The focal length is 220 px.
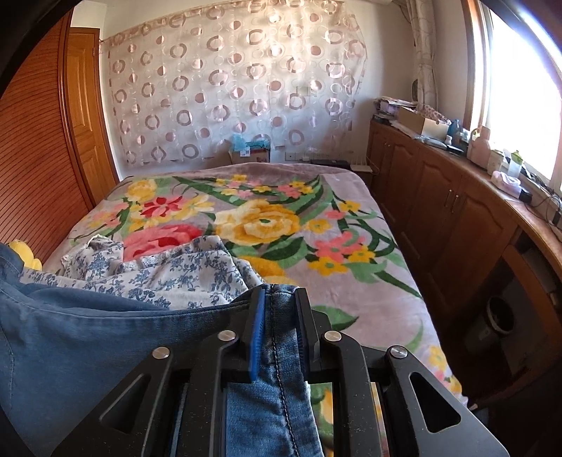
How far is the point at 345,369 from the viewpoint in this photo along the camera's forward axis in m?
0.06

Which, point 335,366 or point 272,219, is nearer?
point 335,366

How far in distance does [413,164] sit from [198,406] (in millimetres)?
1531

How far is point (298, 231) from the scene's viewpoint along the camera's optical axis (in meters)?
0.72

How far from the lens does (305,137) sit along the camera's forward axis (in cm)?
174.3

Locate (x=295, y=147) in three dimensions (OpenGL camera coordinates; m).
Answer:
(0.155, 0.821, -1.797)

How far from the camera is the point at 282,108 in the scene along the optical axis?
5.250 feet

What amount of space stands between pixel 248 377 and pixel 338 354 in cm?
3.2

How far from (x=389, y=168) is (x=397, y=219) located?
393mm

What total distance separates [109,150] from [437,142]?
2691 mm

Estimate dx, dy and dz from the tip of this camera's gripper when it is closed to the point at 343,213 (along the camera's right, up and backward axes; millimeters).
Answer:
(246, 148, -680)

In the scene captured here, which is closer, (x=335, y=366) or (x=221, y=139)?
(x=335, y=366)

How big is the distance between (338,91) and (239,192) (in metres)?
1.32

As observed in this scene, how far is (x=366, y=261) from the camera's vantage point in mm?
603

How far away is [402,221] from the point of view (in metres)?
1.34

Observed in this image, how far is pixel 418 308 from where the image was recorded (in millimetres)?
451

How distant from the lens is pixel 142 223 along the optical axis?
765mm

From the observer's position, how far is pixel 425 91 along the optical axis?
1092 millimetres

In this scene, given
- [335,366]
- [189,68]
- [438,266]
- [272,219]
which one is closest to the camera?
[335,366]

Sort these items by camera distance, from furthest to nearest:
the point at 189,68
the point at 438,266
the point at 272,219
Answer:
1. the point at 189,68
2. the point at 438,266
3. the point at 272,219

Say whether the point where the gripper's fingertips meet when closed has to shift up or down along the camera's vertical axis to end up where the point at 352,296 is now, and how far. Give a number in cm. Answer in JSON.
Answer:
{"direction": "down", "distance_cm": 9.1}

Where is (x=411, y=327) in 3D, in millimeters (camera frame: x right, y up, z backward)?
(302, -187, -413)

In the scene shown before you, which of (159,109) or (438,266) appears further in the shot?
(159,109)

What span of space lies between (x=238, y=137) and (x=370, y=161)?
1.14 meters

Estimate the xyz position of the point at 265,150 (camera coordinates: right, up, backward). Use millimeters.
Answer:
(-88, 726, -1639)

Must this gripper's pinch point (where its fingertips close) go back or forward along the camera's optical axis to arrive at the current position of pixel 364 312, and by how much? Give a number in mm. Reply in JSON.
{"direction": "forward", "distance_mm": 339}

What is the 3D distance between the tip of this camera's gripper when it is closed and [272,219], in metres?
0.66
